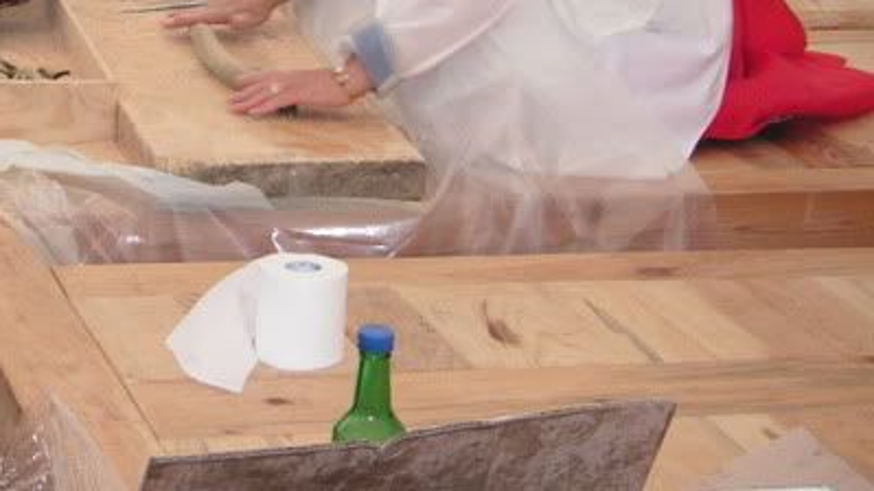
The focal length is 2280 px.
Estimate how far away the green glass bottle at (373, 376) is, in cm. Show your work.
Opposite edges: (368, 324), (368, 444)
Real size: about 9.8 cm
Size in pixels = 444 - 324 = 120 px
Distance from the camera = focal length * real size / size in pixels = 2280 * 9.8 / 120 = 186.2 cm
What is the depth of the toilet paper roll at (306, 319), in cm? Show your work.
Opposite edges: (300, 254), (300, 372)
Real size: about 12.0 cm
Size in pixels = 372 - 254 = 118 px
Distance from the camera = focal length * real size / size in pixels = 2280 * 12.0 / 118 = 231.9 cm
